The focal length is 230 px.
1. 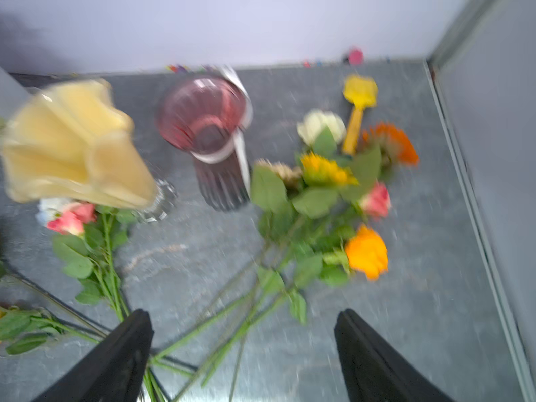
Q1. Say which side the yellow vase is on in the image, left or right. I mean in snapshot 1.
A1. Left

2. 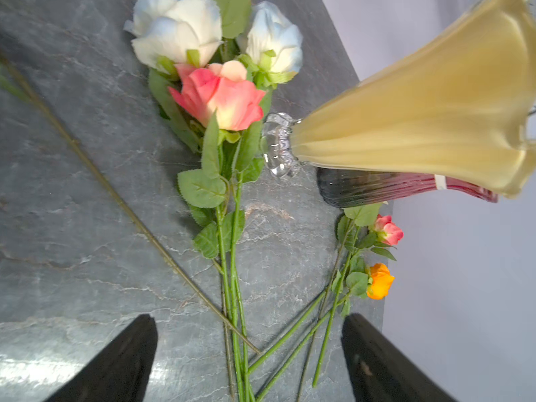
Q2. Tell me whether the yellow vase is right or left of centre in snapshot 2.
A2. Right

